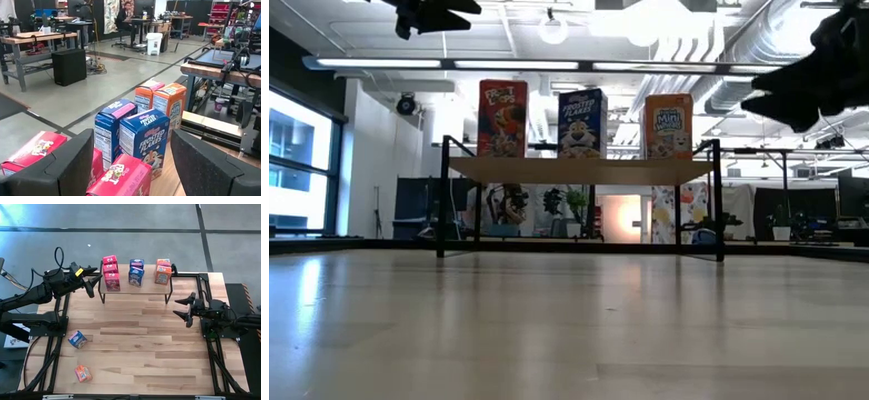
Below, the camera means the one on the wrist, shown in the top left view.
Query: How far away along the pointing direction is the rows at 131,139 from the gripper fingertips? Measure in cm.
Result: ~15.5 cm
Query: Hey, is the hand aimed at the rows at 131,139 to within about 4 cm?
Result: no
